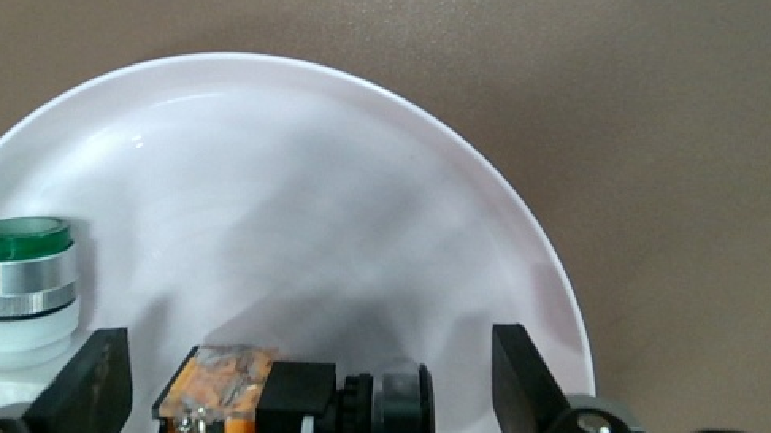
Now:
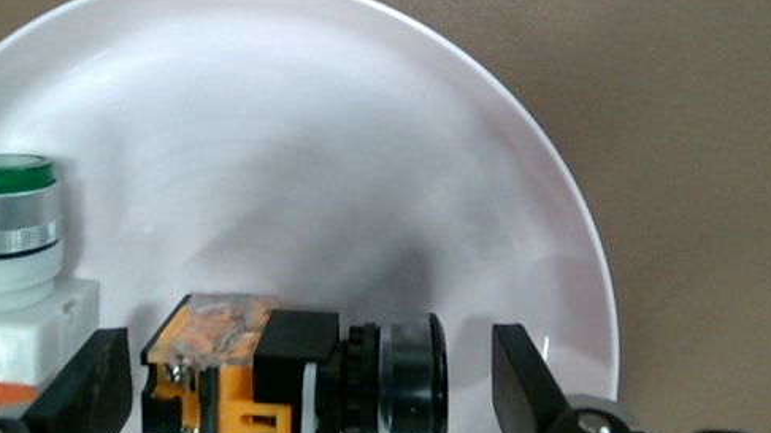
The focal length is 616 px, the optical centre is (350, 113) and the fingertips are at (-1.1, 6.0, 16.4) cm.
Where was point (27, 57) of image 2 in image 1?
[46, 131]
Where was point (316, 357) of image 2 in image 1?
[314, 410]
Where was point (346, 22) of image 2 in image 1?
[335, 95]
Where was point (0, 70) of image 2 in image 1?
[22, 143]
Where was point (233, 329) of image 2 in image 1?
[238, 381]
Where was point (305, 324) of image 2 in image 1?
[304, 376]
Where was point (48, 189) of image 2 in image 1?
[66, 252]
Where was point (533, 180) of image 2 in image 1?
[509, 230]
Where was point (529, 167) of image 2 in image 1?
[505, 220]
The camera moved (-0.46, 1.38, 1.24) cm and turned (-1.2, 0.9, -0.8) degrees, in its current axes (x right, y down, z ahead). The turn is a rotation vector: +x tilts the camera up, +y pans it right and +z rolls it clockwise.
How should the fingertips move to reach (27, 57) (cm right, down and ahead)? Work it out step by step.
In image 1: (46, 131)
Lens distortion: small
Without the rotation = (46, 131) rotated by (1.2, -0.9, 0.8) degrees = (34, 114)
Disparity in y = 114 − 57 = 57 px
Pixels from centre = 114 − 113 = 1 px
Depth = (focal length × move down − pixels from centre × move ahead) ÷ disparity = (616 × 1.38 − 1 × 1.24) ÷ 57 = (850.08 − 1.24) ÷ 57 = 848.84 ÷ 57 = 14.9 cm
Right of the camera = (x − centre x) × depth ÷ focal length = (27 − 350) × 14.9 ÷ 616 = -7.8 cm
Down from the camera = (y − centre y) × depth ÷ focal length = (57 − 113) × 14.9 ÷ 616 = -1.4 cm
From the fingertips = (right, down, depth) − fingertips = (-7.8, -1.4, 14.9) − (-1.1, 6.0, 16.4) = (-6.7, -7.4, -1.5) cm
Is that point where the fingertips would close? no
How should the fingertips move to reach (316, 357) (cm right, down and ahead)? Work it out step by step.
In image 1: (314, 410)
Lens distortion: small
Without the rotation = (314, 410) rotated by (1.2, -0.9, 0.8) degrees = (301, 394)
Disparity in y = 394 − 357 = 37 px
Pixels from centre = 394 − 113 = 281 px
Depth = (focal length × move down − pixels from centre × move ahead) ÷ disparity = (616 × 1.38 − 281 × 1.24) ÷ 37 = (850.08 − 348.44) ÷ 37 = 501.64 ÷ 37 = 13.6 cm
Right of the camera = (x − centre x) × depth ÷ focal length = (316 − 350) × 13.6 ÷ 616 = -0.8 cm
Down from the camera = (y − centre y) × depth ÷ focal length = (357 − 113) × 13.6 ÷ 616 = 5.4 cm
From the fingertips = (right, down, depth) − fingertips = (-0.8, 5.4, 13.6) − (-1.1, 6.0, 16.4) = (0.3, -0.6, -2.8) cm
Is that point where the fingertips would close? maybe
